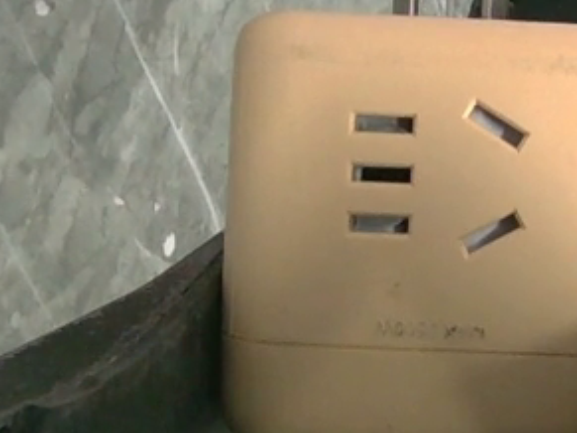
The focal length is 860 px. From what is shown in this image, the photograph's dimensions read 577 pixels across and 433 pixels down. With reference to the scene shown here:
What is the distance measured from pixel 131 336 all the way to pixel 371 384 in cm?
3.1

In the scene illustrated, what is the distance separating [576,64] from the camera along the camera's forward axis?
0.340 feet

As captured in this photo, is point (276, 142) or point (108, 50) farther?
point (108, 50)

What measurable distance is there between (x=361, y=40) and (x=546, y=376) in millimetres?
49

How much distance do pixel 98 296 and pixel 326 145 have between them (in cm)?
21.2

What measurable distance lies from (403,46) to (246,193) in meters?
0.028

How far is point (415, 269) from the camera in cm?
11.0

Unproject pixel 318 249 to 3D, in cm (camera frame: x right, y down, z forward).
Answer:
(0.4, 0.4, 11.3)

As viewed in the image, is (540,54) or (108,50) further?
(108,50)

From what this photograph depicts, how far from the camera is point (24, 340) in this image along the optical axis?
28.7cm

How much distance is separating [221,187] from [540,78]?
25.7 cm

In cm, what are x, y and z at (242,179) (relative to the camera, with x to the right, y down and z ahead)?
(-0.5, -0.5, 11.5)

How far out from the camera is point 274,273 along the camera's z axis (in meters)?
0.115

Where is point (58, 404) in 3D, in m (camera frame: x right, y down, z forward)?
(-0.019, 0.016, 0.082)

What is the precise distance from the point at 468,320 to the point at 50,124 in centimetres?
21.1

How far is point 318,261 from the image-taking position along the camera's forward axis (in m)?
0.113

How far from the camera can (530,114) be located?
0.105 meters

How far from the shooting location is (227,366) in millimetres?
123

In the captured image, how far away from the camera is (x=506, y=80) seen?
0.346 ft

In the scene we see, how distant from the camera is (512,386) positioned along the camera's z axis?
0.110 meters
